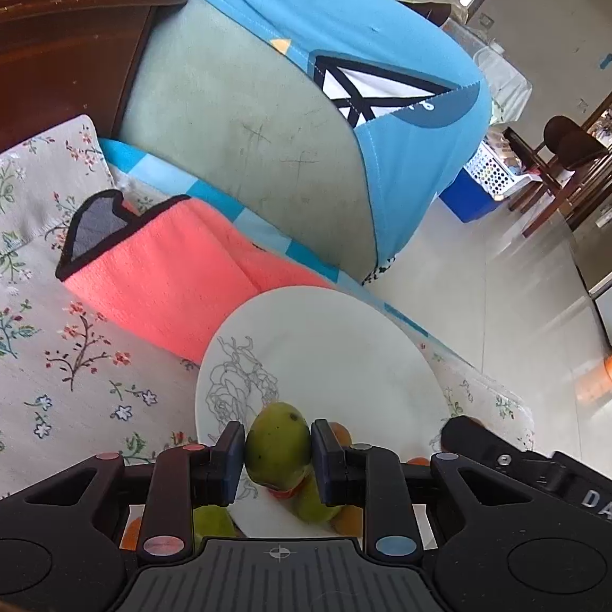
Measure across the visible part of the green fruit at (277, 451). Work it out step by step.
True size ≈ 3.2 cm
Edges: (277, 402), (277, 490)
Size in pixels = 490 − 402 = 88 px
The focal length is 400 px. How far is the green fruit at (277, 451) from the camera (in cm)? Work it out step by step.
Depth = focal length × true size ÷ size in pixels = 400 × 3.2 ÷ 88 = 14.5 cm
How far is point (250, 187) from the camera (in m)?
0.370
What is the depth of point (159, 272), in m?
0.239
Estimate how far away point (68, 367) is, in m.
0.204
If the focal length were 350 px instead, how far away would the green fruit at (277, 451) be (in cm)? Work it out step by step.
Depth = focal length × true size ÷ size in pixels = 350 × 3.2 ÷ 88 = 12.7 cm
